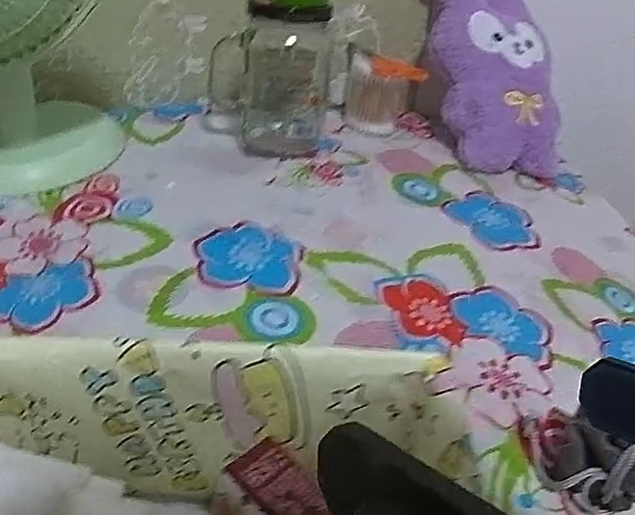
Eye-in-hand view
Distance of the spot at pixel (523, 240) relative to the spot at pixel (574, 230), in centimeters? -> 7.4 cm.
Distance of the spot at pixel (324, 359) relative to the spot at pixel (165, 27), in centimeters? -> 49.3 cm.
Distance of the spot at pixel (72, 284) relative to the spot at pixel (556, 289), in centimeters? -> 34.3 cm.
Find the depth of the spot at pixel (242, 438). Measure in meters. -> 0.205 m.
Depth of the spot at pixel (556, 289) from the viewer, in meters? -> 0.425 m.
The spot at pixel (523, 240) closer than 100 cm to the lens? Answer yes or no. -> Yes.
